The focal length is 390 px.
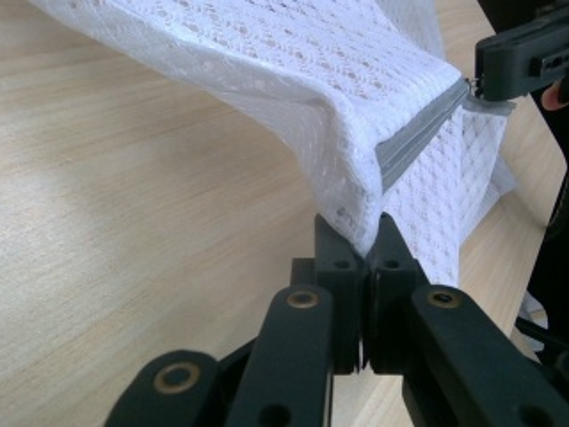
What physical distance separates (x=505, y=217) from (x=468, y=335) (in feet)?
0.926

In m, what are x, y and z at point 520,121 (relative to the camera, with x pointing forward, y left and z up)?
(0.401, -0.258, 0.100)

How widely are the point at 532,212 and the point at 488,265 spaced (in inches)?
5.04

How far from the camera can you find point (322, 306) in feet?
0.228

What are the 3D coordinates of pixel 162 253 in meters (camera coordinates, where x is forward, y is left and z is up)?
(0.126, 0.038, -0.013)

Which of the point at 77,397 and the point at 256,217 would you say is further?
the point at 256,217

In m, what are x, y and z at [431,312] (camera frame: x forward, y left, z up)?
(0.066, -0.026, -0.017)

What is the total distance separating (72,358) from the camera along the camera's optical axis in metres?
0.104

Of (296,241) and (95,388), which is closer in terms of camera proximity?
(95,388)

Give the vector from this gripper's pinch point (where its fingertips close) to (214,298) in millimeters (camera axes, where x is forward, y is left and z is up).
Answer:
(19, 41, -21)

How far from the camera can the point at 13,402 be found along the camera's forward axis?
95mm

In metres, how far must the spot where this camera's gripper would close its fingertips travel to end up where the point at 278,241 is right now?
0.047

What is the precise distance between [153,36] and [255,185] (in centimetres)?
7.2

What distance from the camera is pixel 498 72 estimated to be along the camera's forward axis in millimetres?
158

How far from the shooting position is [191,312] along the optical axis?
12.5 cm

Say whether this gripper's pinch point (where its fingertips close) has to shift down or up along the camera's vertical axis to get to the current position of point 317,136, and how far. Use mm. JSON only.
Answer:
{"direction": "up", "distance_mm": 26}

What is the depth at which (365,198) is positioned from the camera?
0.088 m

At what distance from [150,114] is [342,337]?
4.06 inches

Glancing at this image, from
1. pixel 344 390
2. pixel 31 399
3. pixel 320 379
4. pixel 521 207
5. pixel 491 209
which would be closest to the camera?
pixel 320 379

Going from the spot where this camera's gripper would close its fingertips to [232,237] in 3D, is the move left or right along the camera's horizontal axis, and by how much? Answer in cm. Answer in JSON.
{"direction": "left", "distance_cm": 3.7}

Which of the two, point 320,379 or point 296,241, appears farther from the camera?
point 296,241

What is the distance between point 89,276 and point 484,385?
4.03 inches

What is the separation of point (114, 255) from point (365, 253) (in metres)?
0.075

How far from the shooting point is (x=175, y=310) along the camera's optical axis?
0.402 ft

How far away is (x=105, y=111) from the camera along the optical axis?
0.425 ft

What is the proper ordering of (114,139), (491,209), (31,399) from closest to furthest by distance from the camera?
(31,399)
(114,139)
(491,209)

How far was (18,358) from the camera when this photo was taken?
0.098 meters
